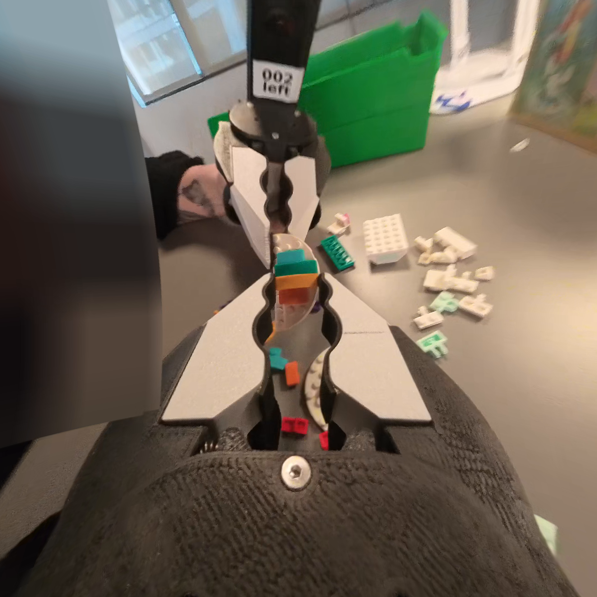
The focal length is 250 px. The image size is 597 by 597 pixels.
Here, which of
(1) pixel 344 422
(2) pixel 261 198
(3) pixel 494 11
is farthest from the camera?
(3) pixel 494 11

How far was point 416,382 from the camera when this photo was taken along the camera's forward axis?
0.073m

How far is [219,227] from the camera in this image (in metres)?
0.349

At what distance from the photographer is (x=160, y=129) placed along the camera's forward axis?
2638 millimetres

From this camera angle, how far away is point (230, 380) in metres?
0.074

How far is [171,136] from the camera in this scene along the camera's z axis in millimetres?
2672

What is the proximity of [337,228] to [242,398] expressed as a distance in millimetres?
229

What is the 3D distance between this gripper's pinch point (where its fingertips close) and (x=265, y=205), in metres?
0.056

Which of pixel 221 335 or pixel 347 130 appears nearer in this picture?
pixel 221 335

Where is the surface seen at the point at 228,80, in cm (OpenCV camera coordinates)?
(-64.0, -198.6, 228.7)

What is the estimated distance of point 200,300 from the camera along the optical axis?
0.261 m

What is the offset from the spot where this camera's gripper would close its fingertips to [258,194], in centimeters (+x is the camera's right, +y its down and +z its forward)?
(-2.7, -5.8, 1.9)

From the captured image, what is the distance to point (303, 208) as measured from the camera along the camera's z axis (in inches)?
6.92

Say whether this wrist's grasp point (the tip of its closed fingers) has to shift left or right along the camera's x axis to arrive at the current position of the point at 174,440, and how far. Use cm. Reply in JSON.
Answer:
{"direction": "left", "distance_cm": 2.9}

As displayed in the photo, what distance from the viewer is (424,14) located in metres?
0.337

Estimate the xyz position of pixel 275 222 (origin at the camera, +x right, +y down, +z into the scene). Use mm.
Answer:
(-22, -72, 237)

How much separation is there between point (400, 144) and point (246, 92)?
272.6 centimetres

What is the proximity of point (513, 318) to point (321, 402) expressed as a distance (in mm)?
150

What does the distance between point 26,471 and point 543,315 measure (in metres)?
0.379

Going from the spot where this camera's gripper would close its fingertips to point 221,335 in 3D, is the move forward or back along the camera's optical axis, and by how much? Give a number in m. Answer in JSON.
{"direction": "back", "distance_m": 0.063}

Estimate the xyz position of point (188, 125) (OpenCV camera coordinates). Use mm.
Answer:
(-1131, -1782, 2584)

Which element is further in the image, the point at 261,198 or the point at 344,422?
the point at 261,198

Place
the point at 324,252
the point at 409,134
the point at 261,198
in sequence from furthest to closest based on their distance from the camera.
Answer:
the point at 409,134 → the point at 324,252 → the point at 261,198

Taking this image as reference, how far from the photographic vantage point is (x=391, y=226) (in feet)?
0.740

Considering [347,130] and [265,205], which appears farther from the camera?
[347,130]

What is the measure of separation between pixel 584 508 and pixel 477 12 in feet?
10.172

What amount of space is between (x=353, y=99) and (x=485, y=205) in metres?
0.188
